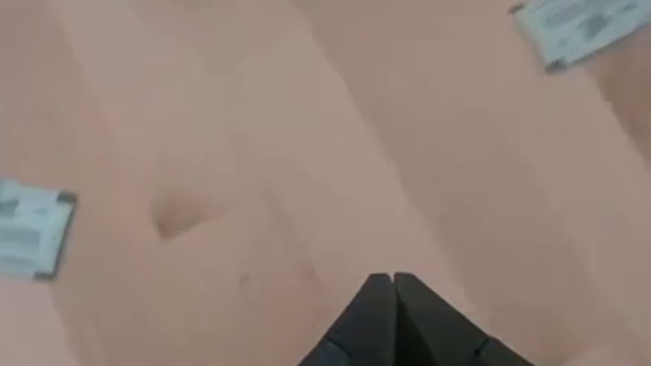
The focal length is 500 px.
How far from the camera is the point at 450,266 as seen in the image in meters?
0.19

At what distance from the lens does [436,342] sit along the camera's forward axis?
0.07 m

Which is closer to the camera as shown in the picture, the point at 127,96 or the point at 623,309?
the point at 623,309

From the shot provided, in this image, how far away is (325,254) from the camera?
19.4 cm

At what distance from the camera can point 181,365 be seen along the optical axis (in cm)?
18.4

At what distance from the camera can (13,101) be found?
8.58 inches

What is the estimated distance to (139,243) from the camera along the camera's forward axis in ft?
0.65

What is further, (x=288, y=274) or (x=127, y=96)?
(x=127, y=96)

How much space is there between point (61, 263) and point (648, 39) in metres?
0.26

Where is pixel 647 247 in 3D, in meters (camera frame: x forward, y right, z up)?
(0.191, 0.126, -0.025)

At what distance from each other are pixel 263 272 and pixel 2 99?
135 mm

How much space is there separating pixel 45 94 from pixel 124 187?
5.6 cm

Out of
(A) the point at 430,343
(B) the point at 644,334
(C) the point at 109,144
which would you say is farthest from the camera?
(C) the point at 109,144

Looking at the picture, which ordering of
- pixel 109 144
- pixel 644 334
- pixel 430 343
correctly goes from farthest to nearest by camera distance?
pixel 109 144, pixel 644 334, pixel 430 343

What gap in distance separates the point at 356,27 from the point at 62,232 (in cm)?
14.8

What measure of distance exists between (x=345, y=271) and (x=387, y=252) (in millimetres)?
18

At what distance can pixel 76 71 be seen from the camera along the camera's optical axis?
0.22 metres

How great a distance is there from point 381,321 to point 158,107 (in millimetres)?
166

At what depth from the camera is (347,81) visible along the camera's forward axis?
216mm

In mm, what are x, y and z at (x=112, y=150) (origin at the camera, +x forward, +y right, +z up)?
(209, -87, 13)

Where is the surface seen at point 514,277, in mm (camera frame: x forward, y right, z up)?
(189, 73, -36)

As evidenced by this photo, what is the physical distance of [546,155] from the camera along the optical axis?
0.666 ft

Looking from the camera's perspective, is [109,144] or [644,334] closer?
[644,334]
